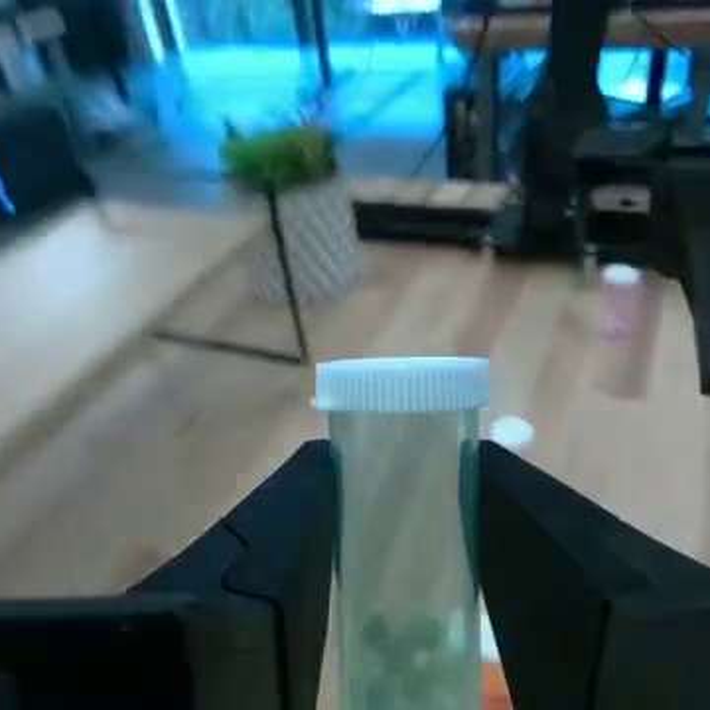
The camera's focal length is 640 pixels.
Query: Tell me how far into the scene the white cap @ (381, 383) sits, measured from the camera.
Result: around 0.092 metres
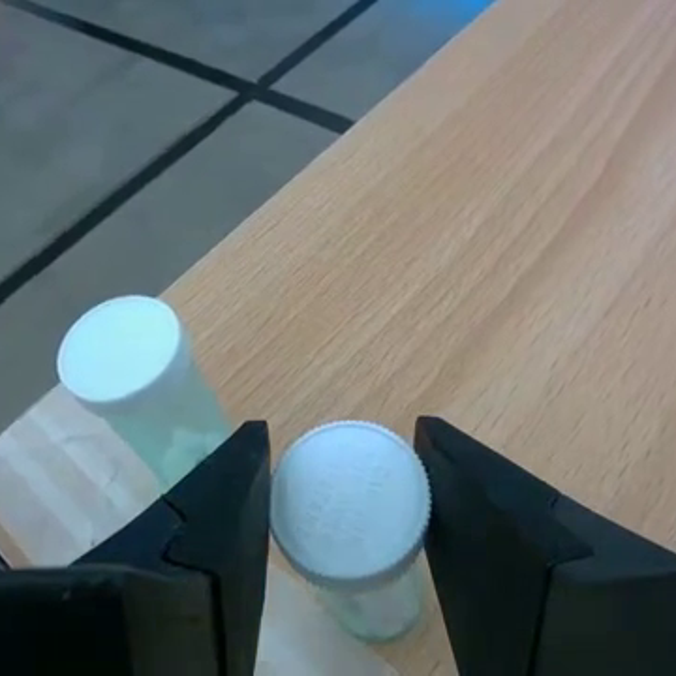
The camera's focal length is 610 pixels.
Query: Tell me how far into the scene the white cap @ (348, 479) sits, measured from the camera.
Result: around 0.092 metres
